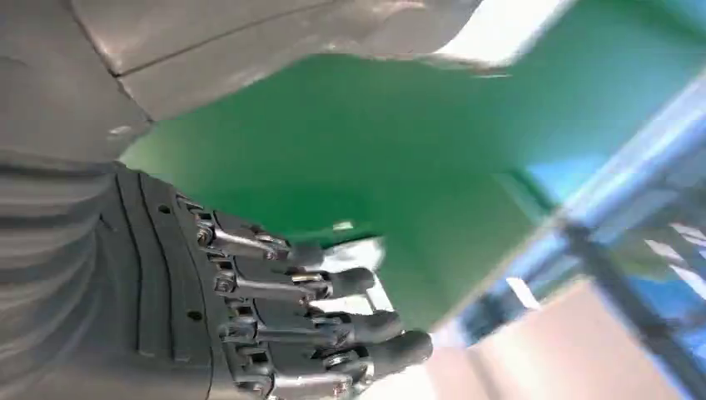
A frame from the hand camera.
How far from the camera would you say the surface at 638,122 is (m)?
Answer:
0.525 m
